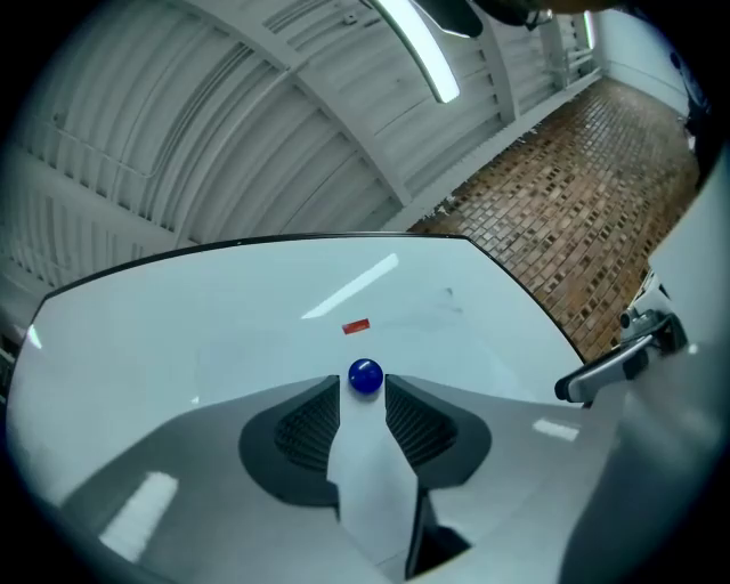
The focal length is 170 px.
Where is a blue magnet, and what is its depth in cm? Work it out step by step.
Position in the image: (366, 375)
Opposite edges: (353, 364), (378, 389)
Size in the image = √((378 − 353)² + (389 − 364)²) = 35 px
True size ≈ 2.8 cm
Depth = focal length × true size ÷ size in the image = 170 × 2.8 ÷ 35 = 13.6 cm
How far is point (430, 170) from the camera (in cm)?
140.9
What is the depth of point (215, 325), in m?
0.13
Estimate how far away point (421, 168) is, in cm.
137.8
